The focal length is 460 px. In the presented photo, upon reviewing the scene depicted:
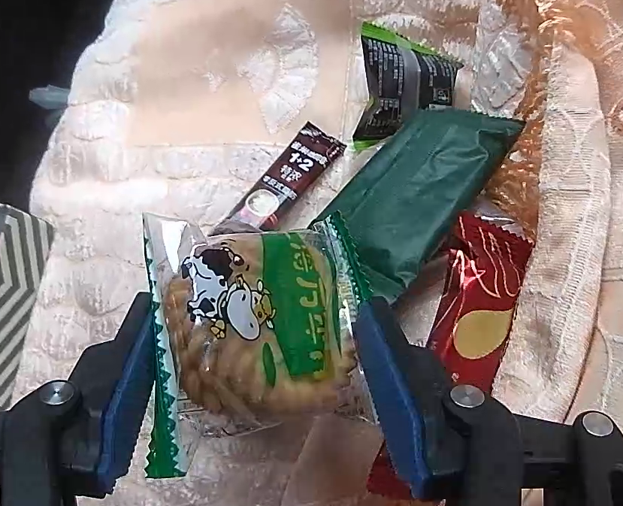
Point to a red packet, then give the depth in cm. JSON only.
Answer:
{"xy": [480, 300], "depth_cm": 12.3}

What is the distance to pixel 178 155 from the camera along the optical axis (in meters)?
0.25

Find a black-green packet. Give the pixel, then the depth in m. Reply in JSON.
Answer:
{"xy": [405, 82], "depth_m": 0.217}

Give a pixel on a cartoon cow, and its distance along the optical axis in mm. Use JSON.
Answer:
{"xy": [251, 322], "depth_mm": 114}

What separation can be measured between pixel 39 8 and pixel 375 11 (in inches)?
16.92

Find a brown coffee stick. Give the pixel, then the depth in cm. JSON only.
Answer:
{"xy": [288, 180], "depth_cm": 23.1}

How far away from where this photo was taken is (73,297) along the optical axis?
230 mm

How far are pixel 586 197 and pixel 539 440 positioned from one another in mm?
71

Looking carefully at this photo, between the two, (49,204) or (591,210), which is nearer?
(591,210)

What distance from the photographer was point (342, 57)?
0.25m

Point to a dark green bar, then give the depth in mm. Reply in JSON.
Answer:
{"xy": [424, 187], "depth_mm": 136}

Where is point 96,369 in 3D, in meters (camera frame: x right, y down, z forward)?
(-0.043, 0.025, 0.085)

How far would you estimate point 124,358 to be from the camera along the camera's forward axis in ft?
0.29

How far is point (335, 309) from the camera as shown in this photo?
0.398ft

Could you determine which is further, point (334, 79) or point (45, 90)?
point (45, 90)

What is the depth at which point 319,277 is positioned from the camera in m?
0.12

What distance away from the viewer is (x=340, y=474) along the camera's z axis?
0.15 m

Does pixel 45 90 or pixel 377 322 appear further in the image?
pixel 45 90

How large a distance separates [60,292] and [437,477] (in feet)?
0.76

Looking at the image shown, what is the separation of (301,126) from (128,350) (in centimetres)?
18.4

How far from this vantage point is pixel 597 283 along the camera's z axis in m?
0.11

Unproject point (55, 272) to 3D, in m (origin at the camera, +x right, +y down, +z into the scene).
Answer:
(-0.148, 0.015, 0.241)
